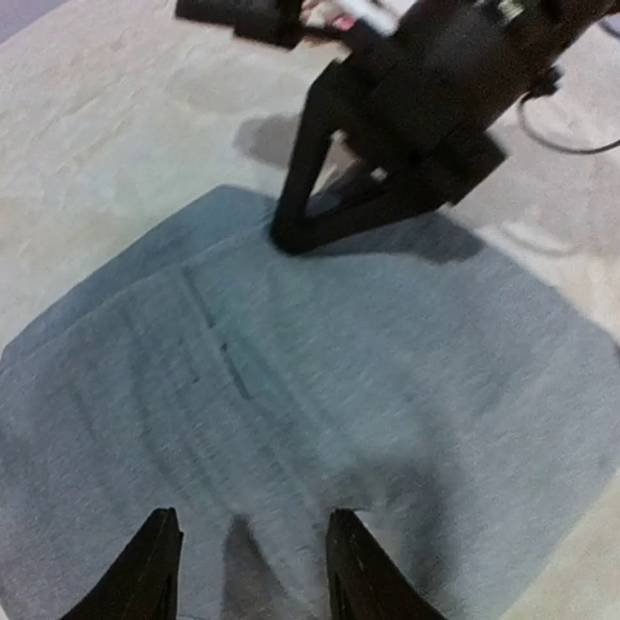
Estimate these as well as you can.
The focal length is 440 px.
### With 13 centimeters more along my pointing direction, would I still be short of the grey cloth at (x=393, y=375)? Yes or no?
No

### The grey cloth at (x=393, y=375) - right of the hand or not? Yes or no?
Yes

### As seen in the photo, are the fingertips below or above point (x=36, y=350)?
Below

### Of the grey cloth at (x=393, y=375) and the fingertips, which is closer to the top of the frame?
The grey cloth at (x=393, y=375)

